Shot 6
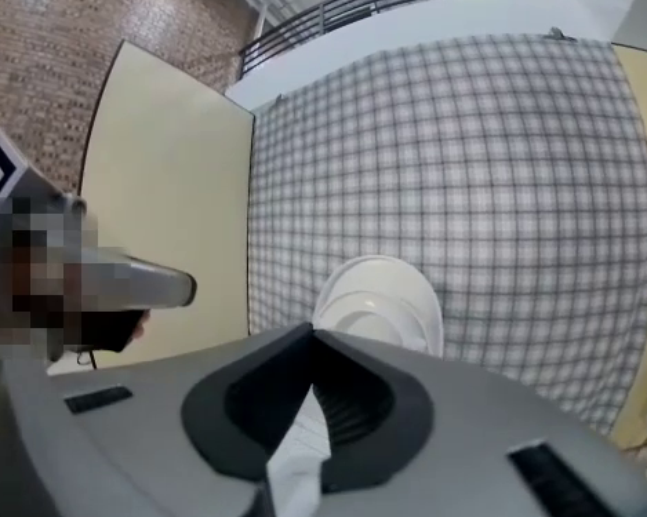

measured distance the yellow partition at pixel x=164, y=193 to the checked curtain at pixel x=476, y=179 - 47.2 in
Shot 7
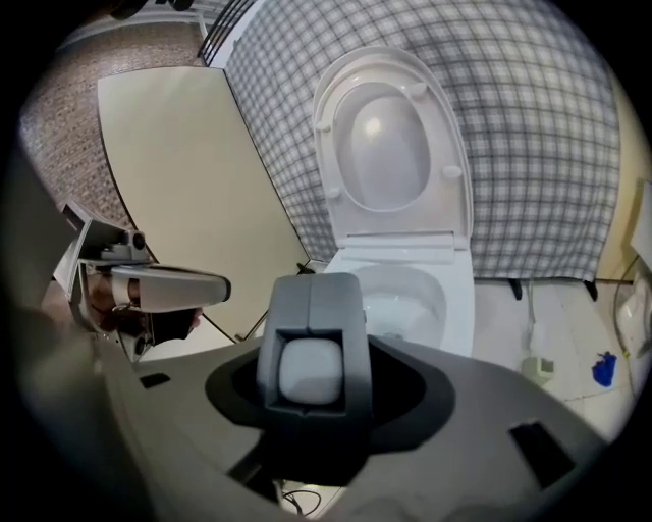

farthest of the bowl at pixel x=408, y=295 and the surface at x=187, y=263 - The surface at x=187, y=263
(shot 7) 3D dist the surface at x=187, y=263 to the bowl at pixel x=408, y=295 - 38.6 in
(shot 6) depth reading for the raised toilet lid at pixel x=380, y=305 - 19.8 in
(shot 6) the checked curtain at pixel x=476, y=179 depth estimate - 21.2 in
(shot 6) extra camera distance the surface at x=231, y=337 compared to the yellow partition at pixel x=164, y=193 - 16.9 in
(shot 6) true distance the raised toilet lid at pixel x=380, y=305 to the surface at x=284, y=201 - 28.0 in
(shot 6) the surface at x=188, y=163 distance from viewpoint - 31.7 in
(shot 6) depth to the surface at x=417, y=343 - 17.7 in
